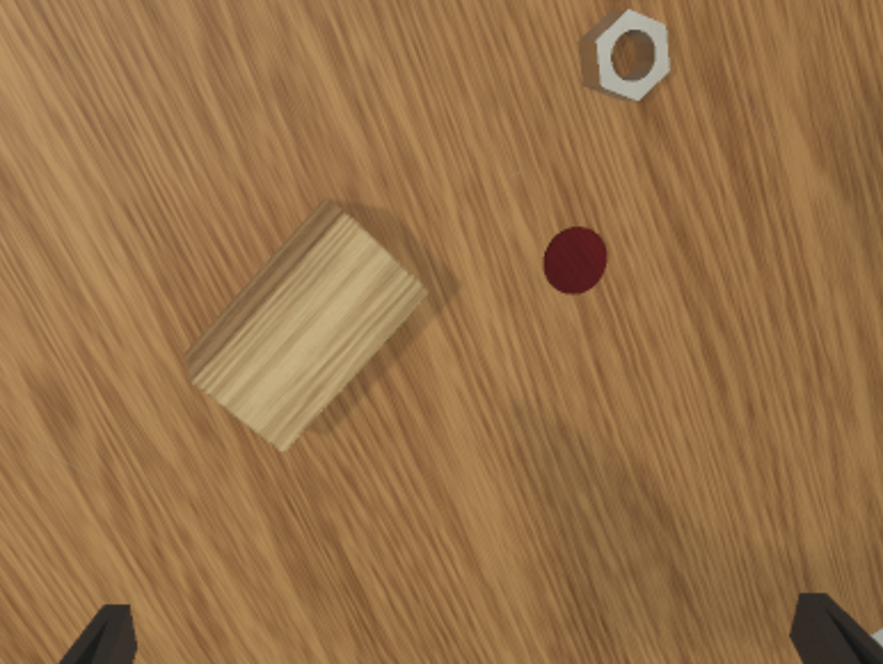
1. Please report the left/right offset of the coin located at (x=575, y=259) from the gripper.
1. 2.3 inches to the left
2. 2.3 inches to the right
2
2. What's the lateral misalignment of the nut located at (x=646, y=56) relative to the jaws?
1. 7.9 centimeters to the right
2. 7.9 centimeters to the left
1
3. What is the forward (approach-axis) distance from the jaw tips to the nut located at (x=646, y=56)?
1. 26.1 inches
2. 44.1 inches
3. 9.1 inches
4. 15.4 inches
3
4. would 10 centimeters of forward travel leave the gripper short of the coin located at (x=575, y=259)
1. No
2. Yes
2
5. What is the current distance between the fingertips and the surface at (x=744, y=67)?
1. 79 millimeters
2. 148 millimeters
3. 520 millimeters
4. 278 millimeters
4
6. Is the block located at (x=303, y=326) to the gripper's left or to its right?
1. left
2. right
1
